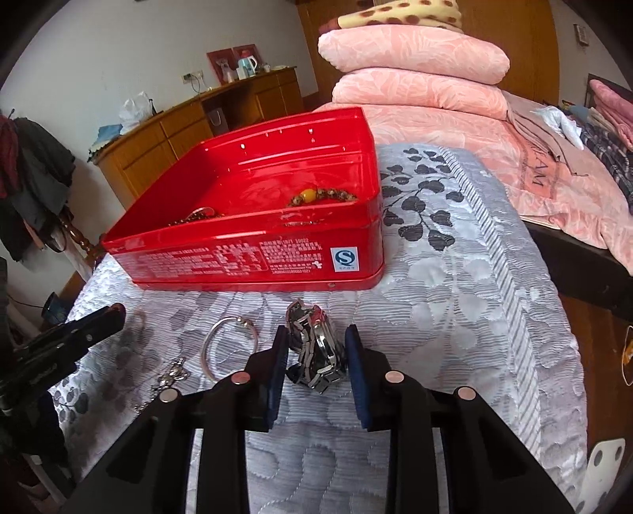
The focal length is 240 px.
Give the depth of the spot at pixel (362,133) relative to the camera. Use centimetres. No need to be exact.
27 cm.
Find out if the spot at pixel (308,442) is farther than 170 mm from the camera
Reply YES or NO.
NO.
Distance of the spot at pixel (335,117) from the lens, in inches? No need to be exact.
11 in.
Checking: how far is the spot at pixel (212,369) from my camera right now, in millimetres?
141 mm.
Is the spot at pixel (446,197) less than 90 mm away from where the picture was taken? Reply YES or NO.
NO.
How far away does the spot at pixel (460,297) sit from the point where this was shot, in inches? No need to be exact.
5 in.
